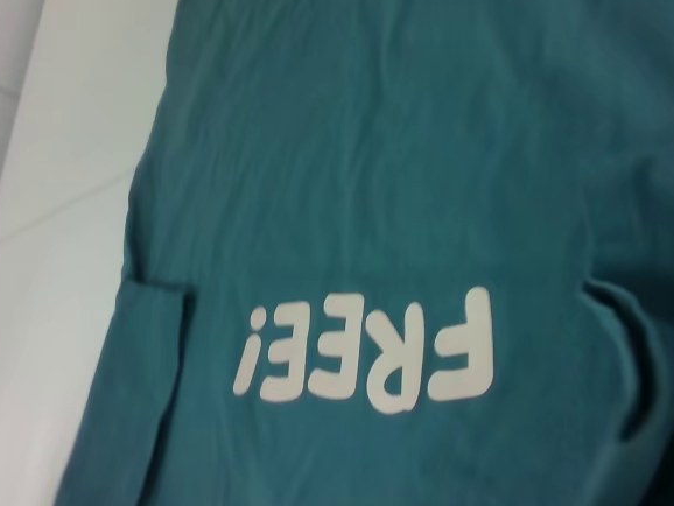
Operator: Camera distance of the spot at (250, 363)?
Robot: 40.1 cm.
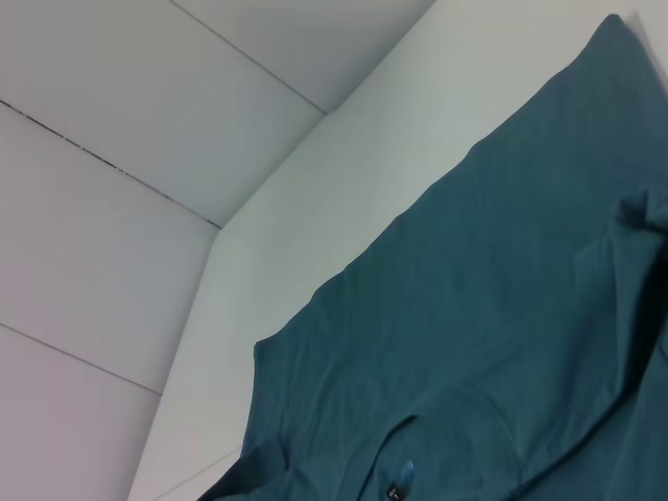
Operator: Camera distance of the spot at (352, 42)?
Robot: 98.2 cm.
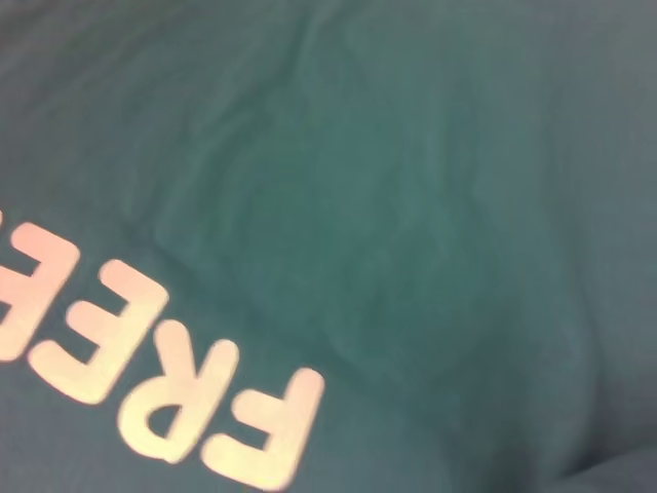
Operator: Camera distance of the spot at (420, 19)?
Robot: 31.5 cm.
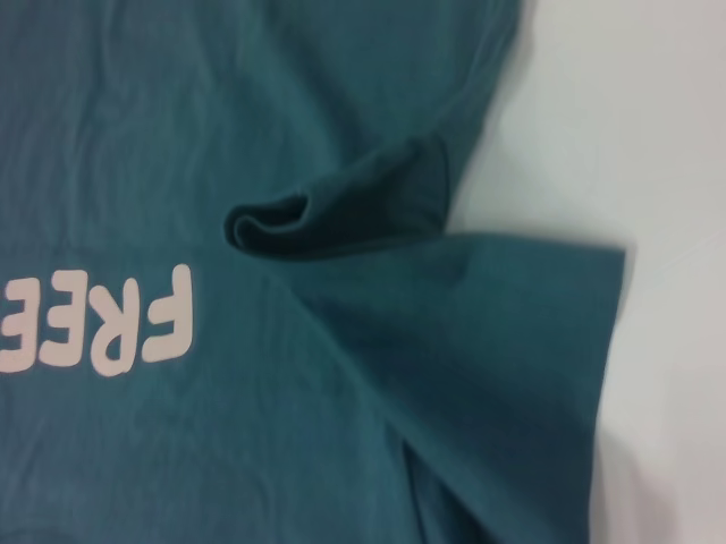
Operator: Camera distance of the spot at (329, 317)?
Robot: 28.7 cm.
